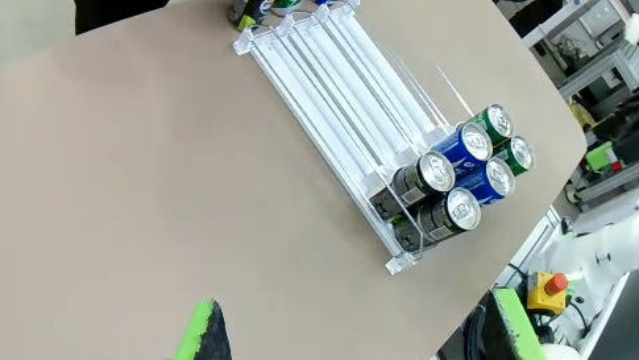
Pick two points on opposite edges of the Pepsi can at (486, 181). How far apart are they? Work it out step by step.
Physical span ~ 4.5 cm
Edge pixels: (478, 169), (497, 199)
Span in pixels = sqrt((497 - 478)**2 + (199 - 169)**2) = 36 px
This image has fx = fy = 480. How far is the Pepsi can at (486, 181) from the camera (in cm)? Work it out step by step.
Depth = focal length * physical span / span in pixels = 480 * 4.5 / 36 = 60.0 cm
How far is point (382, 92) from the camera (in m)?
0.726
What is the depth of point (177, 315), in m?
0.474
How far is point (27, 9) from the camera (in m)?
1.431
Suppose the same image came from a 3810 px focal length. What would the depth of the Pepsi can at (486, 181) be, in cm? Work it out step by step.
Depth = focal length * physical span / span in pixels = 3810 * 4.5 / 36 = 476.2 cm
